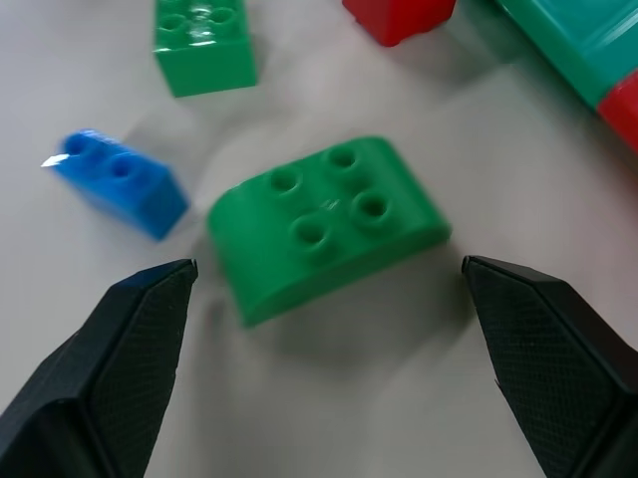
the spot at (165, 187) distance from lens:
4.0 inches
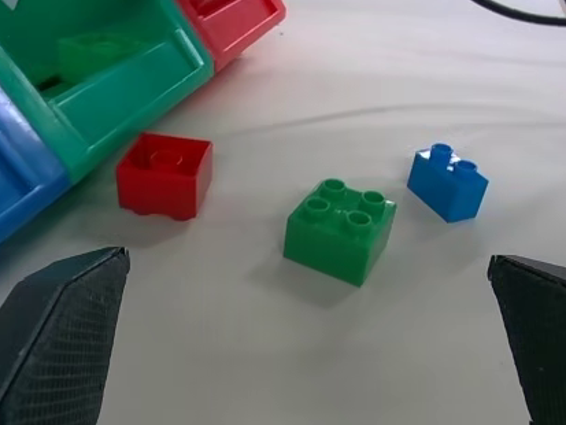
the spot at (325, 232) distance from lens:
7.7 inches
